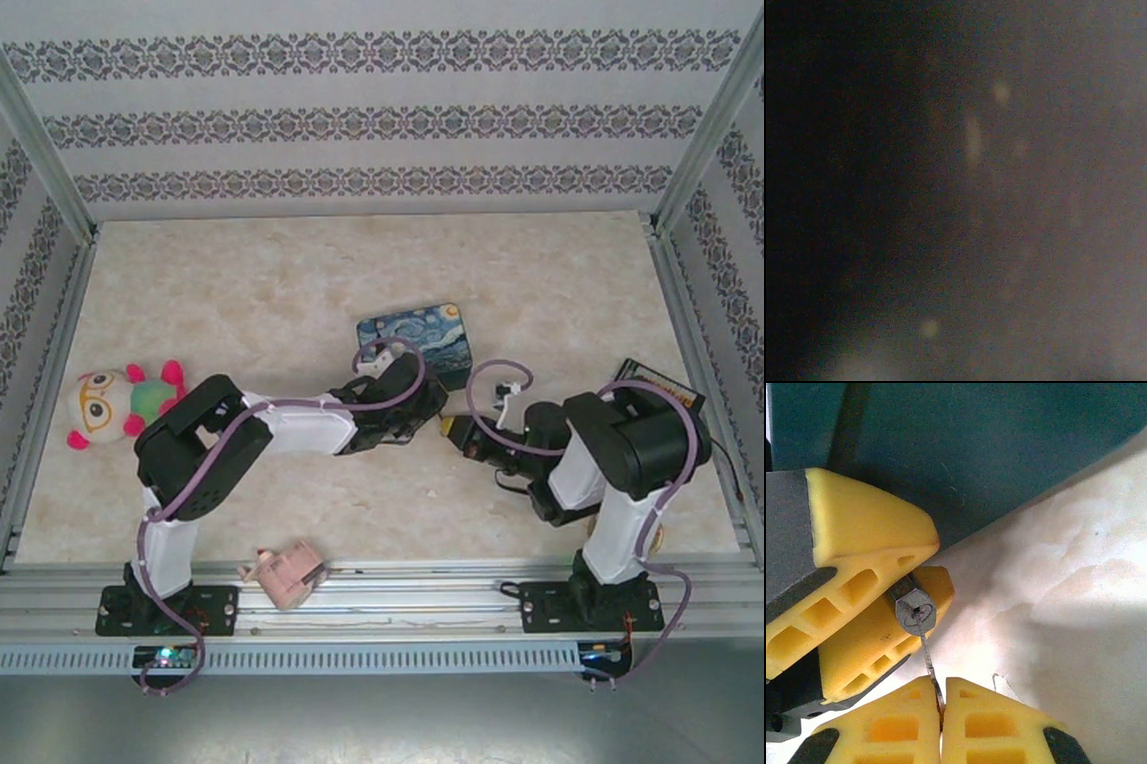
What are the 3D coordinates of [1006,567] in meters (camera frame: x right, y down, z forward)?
(0.020, -0.002, 0.124)

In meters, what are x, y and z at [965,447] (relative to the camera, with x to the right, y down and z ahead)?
(0.002, -0.033, 0.083)

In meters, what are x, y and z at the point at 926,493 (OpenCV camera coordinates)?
(-0.009, -0.025, 0.097)

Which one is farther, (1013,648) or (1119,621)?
(1013,648)

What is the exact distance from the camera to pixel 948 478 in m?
0.092

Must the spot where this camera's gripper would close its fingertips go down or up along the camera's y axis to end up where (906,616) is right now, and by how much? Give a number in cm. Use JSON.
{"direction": "up", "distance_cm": 2.3}

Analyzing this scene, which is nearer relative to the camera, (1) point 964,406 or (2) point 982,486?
(1) point 964,406

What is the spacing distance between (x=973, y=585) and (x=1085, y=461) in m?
0.066

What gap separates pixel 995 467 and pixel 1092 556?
0.039 meters

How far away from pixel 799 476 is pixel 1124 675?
9.5cm

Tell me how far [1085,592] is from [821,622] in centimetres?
7.4

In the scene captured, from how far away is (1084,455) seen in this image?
0.093 metres

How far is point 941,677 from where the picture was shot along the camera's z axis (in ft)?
0.454

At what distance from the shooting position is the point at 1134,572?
0.084 m

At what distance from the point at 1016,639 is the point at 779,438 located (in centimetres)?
9.2

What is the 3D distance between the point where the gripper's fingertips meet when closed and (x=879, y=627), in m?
0.028

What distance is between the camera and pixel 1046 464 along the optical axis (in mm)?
92

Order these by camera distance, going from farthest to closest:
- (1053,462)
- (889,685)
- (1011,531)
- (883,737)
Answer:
1. (889,685)
2. (1011,531)
3. (1053,462)
4. (883,737)

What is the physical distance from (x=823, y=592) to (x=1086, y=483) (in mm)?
87

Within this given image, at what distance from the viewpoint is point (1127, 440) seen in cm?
9.1

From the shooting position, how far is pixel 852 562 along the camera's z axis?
0.070m

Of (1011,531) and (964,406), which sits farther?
(1011,531)

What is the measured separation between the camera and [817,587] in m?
0.067

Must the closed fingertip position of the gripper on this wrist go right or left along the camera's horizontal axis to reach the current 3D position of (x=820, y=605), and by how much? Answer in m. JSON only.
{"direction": "left", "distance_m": 0.028}

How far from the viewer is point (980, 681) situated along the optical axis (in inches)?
4.67

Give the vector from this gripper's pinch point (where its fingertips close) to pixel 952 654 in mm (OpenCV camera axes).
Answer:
(4, -1, 44)

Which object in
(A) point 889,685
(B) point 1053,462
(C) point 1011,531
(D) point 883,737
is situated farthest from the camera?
(A) point 889,685
